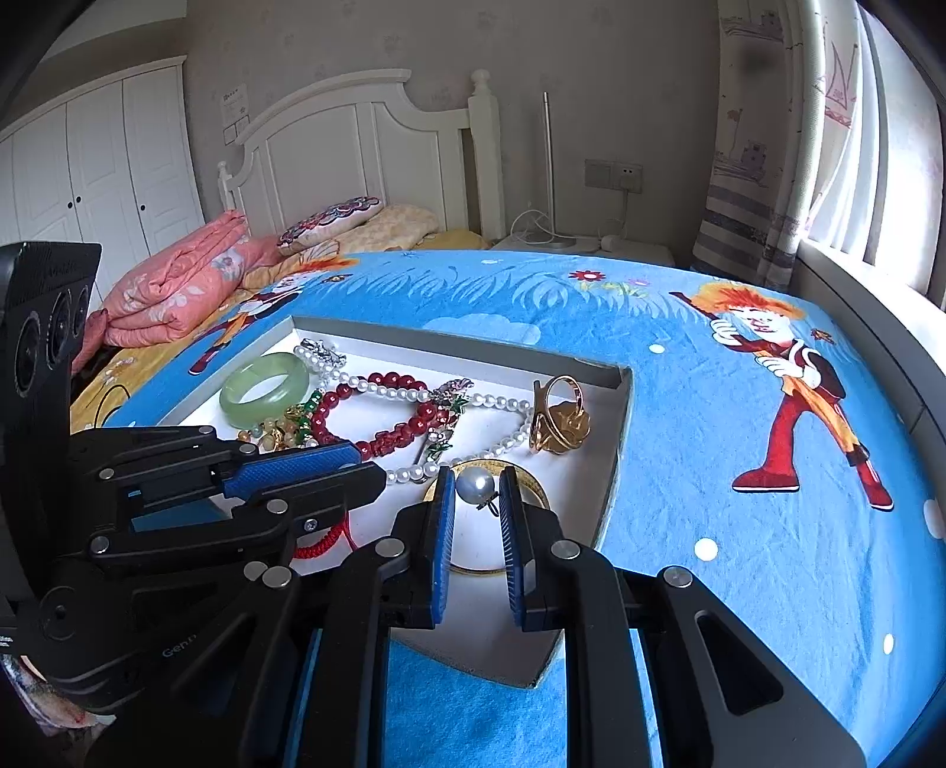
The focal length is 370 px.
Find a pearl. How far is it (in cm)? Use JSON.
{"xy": [474, 484], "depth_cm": 12.1}
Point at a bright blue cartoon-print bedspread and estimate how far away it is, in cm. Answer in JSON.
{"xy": [757, 401], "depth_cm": 20.4}
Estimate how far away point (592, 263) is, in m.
0.415
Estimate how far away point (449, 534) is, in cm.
9.5
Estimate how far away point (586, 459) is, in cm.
18.4
